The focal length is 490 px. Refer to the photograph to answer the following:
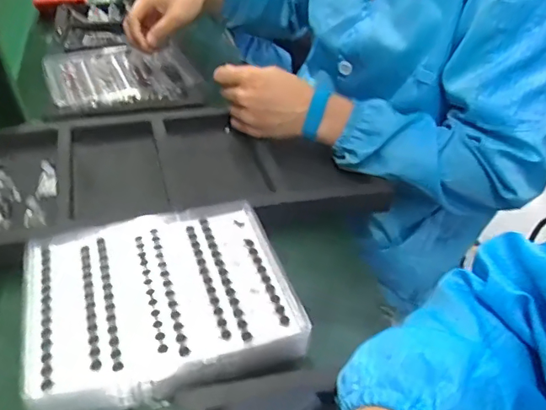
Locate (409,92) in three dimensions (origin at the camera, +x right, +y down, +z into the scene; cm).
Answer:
(17.0, -14.0, 62.8)

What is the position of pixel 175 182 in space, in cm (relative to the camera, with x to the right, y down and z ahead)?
(-11.8, -2.7, 58.2)

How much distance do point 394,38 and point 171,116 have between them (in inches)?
12.20

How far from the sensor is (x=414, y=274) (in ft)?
2.492

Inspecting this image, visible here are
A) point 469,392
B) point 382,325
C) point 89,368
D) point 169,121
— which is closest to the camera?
point 469,392

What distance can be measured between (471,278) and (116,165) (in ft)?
1.346

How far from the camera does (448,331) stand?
0.315 metres

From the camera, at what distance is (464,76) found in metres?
0.562

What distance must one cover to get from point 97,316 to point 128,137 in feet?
0.984

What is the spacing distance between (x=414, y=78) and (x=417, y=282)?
1.040 feet

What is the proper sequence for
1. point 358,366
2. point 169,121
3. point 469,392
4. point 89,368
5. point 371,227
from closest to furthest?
point 469,392
point 358,366
point 89,368
point 169,121
point 371,227

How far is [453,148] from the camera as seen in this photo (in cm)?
58.1

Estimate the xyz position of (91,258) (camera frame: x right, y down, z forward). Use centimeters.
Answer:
(-16.6, 4.9, 43.3)

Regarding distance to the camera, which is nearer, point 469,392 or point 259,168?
point 469,392

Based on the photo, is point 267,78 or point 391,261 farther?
point 391,261

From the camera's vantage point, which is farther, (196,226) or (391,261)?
(391,261)

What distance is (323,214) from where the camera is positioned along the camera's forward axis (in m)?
0.541

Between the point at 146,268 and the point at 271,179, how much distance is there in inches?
8.04

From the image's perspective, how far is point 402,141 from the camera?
57.3cm

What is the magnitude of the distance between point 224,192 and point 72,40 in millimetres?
516

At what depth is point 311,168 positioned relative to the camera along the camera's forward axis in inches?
24.68

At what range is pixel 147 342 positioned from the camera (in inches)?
14.44

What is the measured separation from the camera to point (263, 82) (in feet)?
1.913
